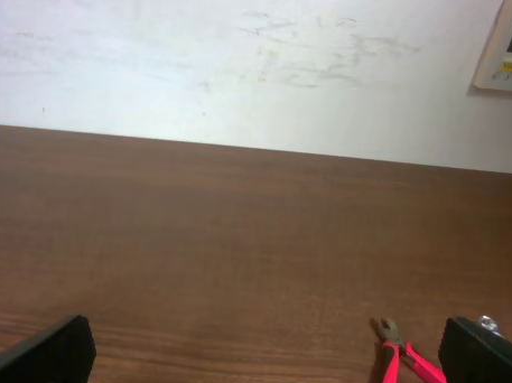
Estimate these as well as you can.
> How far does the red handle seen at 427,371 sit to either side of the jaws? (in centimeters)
Right: 12 cm.
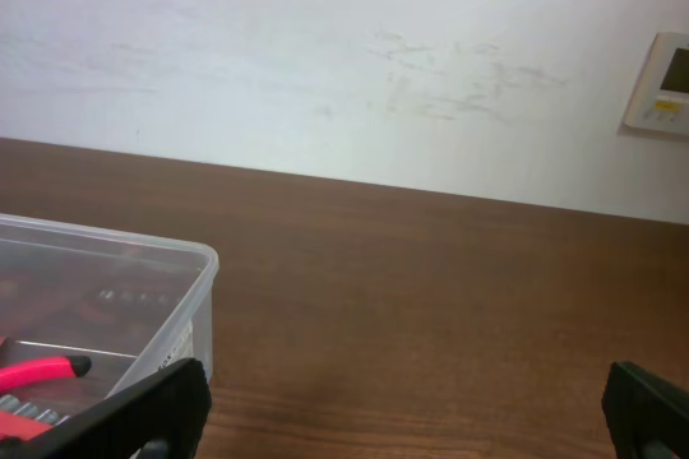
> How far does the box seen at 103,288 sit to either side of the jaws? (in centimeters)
Left: 20 cm.
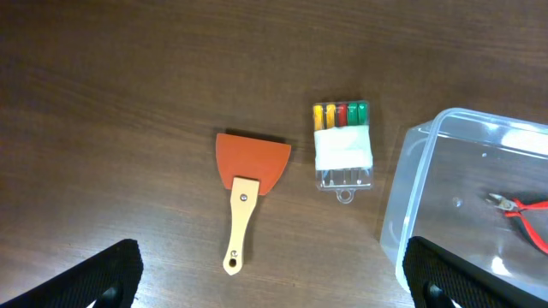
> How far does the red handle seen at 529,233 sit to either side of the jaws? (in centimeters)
Right: 32 cm.
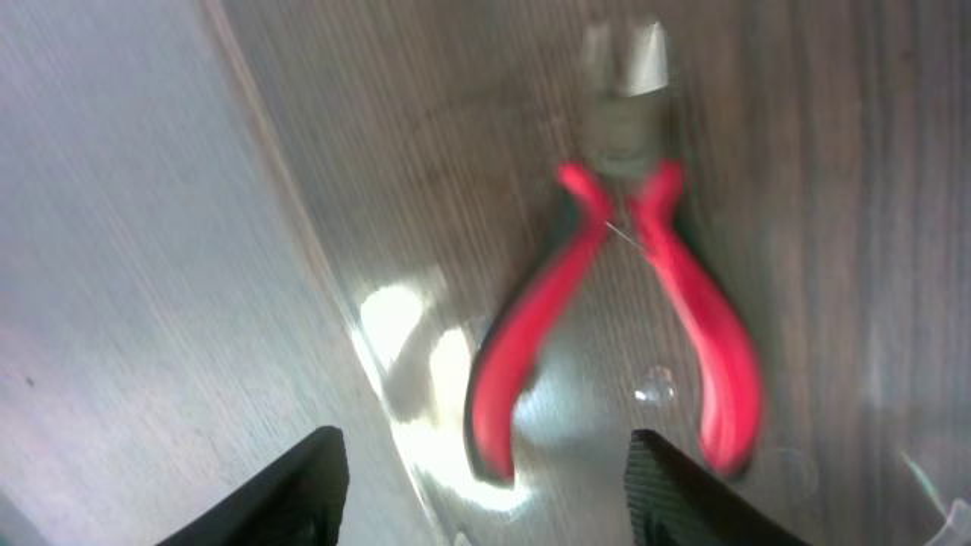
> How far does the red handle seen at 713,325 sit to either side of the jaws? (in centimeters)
Right: 6 cm.
